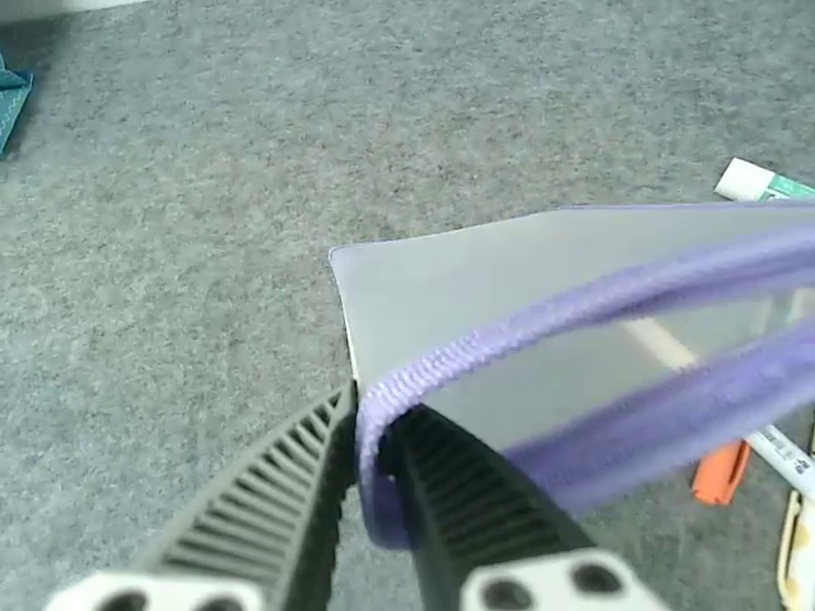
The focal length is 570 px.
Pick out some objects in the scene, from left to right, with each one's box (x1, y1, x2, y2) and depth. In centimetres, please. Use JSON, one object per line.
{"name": "teal fabric object", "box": [0, 55, 33, 153], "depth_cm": 38.7}
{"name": "orange marker cap", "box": [691, 442, 750, 505], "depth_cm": 23.8}
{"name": "white green tube", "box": [714, 158, 815, 201], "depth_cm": 30.0}
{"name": "white marker", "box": [745, 425, 815, 500], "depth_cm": 24.1}
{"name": "yellow white pen", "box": [777, 490, 815, 611], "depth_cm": 22.4}

